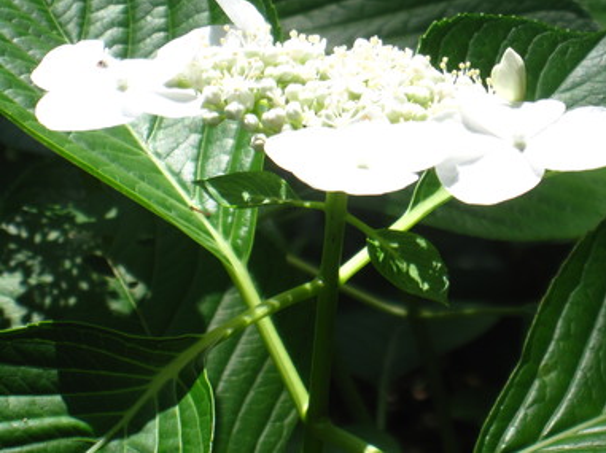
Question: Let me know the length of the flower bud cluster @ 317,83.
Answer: 5.9 cm

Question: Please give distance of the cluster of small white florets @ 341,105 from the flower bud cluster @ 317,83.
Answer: 0.8 cm

